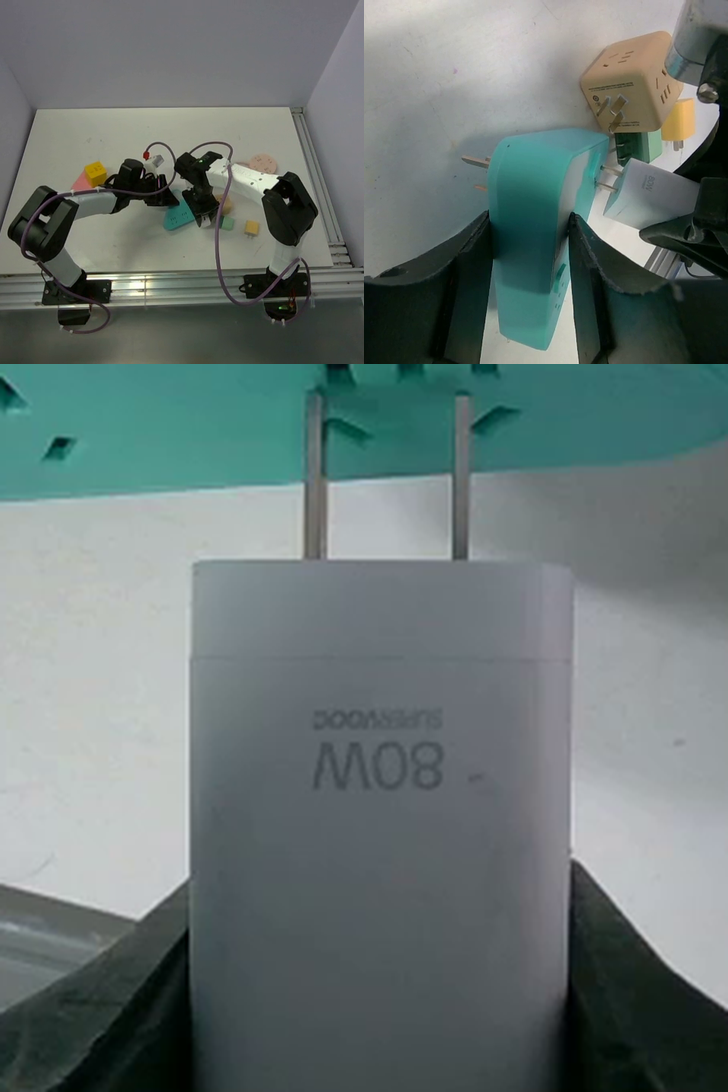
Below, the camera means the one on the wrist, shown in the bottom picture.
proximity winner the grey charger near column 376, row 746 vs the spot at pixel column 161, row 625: the grey charger near column 376, row 746
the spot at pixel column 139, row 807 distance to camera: 24.5 cm
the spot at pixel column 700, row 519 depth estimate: 17.1 cm
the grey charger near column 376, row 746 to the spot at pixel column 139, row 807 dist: 15.4 cm
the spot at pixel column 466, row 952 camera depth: 9.9 cm
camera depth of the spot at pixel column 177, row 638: 20.4 cm
